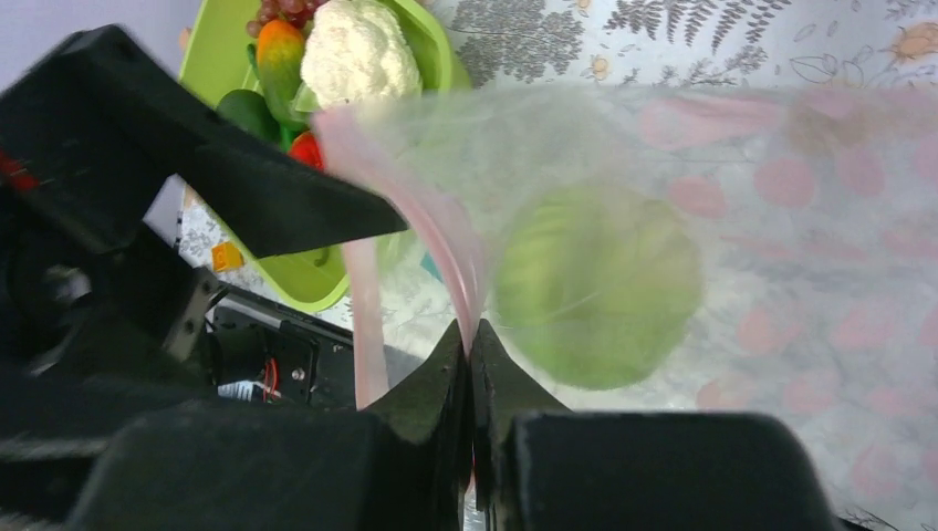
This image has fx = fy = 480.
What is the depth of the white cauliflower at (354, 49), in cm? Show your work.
Real span ≈ 8.9 cm
Opposite edges: (303, 57), (405, 43)
Span in pixels = sqrt((405 - 303)^2 + (57 - 43)^2) = 103 px
Distance from the camera = focal length * real span / span in pixels = 480 * 8.9 / 103 = 41.5 cm
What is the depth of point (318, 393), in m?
0.53
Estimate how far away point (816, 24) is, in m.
0.29
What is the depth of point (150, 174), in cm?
17.3
